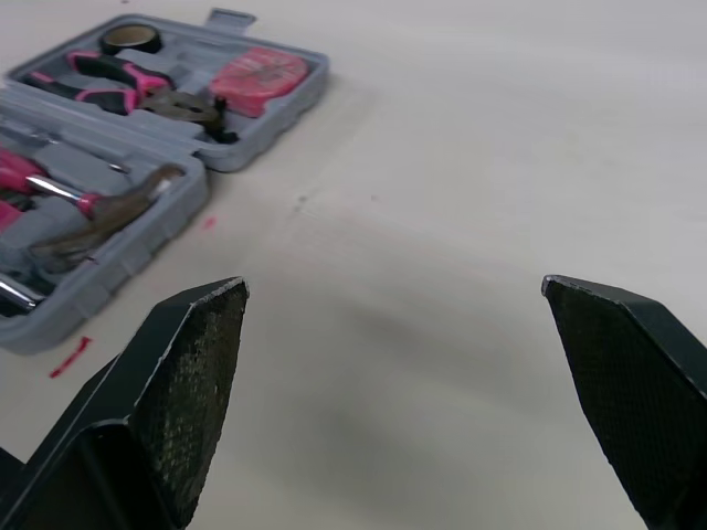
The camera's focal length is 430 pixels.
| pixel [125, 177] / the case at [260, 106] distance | 8.9 centimetres |
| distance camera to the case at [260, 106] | 26.3 centimetres |
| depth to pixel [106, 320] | 18.2 centimetres |
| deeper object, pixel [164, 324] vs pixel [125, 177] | pixel [125, 177] |
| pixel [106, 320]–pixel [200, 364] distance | 13.4 centimetres |
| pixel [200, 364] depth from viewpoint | 7.3 centimetres |
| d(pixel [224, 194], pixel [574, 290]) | 18.7 centimetres |
